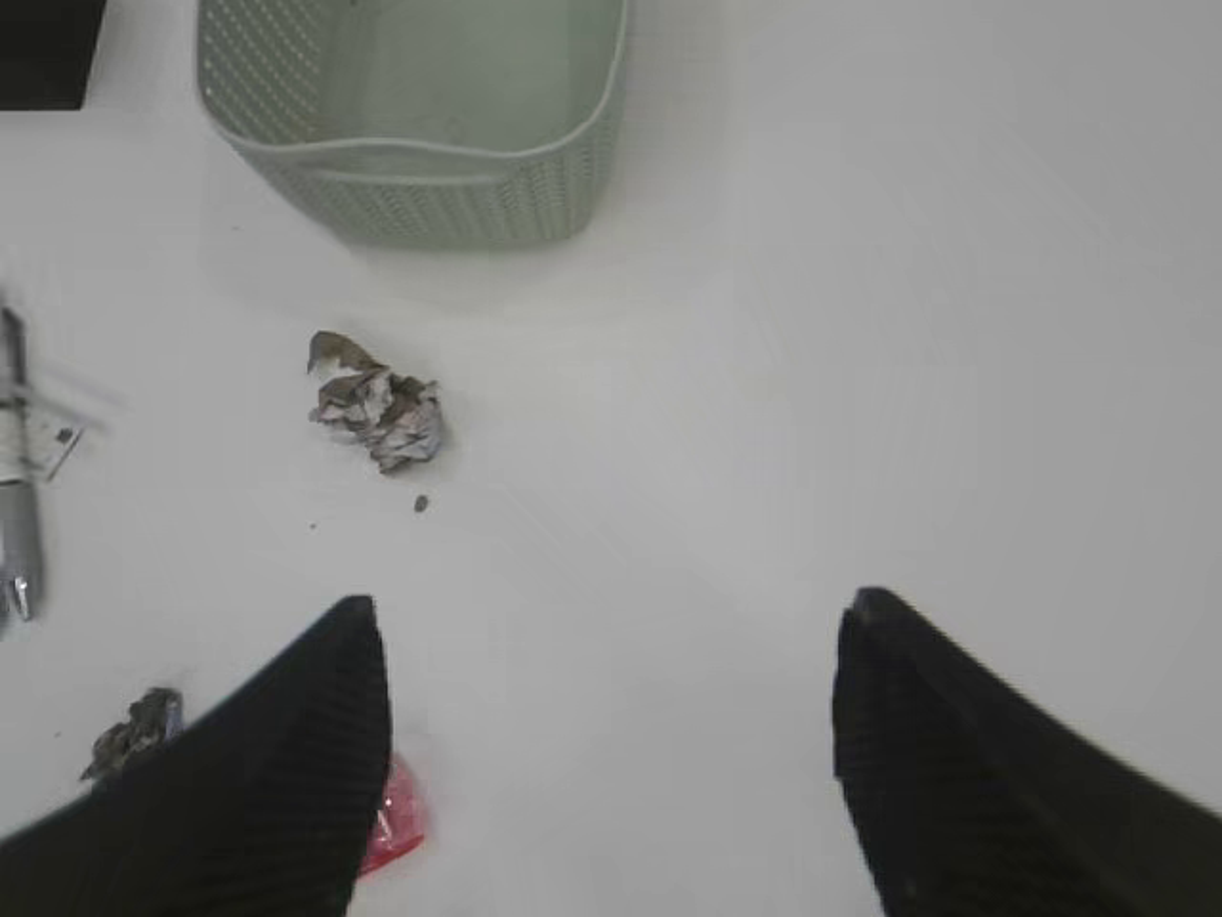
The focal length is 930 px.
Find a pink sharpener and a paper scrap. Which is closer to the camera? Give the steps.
Pink sharpener: pixel (392, 837), depth ≈ 32.1 cm
Paper scrap: pixel (377, 409), depth ≈ 36.8 cm
Compare the depths: 32.1 < 36.8
Closer: pink sharpener
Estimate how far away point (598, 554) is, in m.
0.363
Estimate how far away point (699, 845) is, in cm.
33.0
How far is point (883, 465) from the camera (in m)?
0.370
